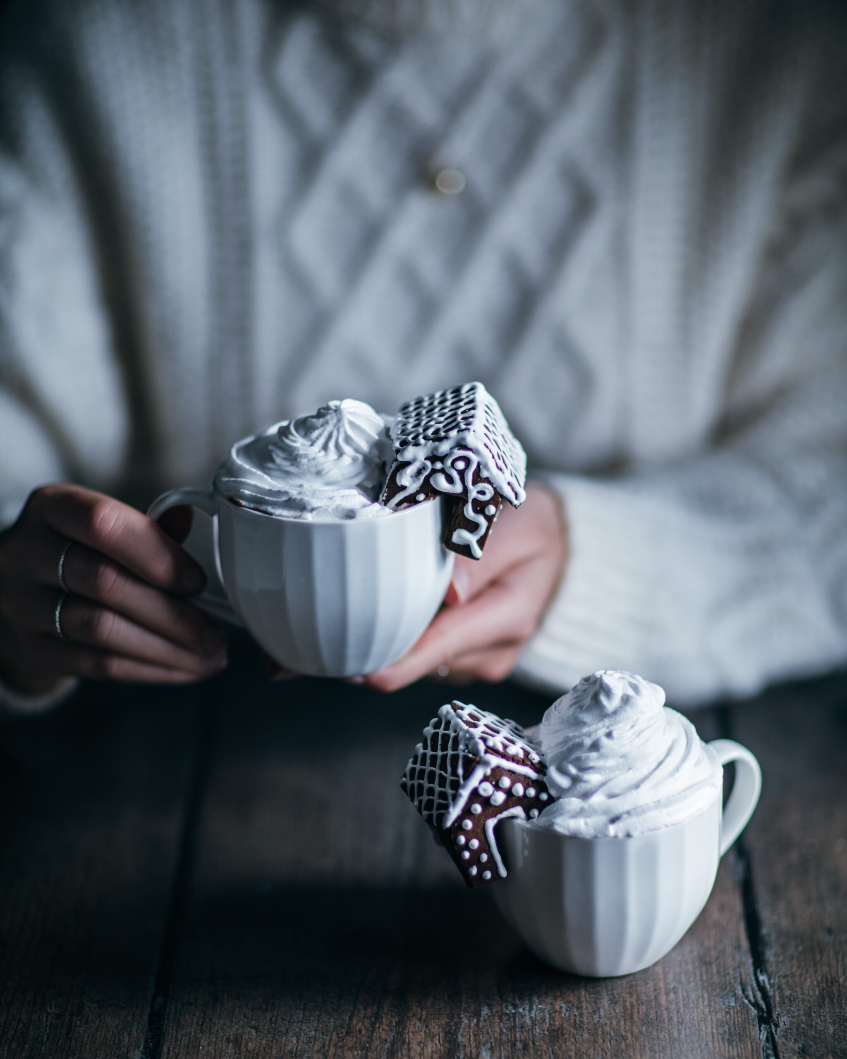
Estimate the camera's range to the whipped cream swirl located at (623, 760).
approx. 498 mm

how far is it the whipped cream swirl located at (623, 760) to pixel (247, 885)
approx. 207 mm

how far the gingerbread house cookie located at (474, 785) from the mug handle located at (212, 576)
approx. 179 mm

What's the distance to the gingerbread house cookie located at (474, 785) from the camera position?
approx. 494 mm

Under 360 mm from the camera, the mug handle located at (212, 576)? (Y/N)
N

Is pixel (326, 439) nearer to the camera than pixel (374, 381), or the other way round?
pixel (326, 439)

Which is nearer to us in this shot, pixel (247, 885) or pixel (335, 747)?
pixel (247, 885)

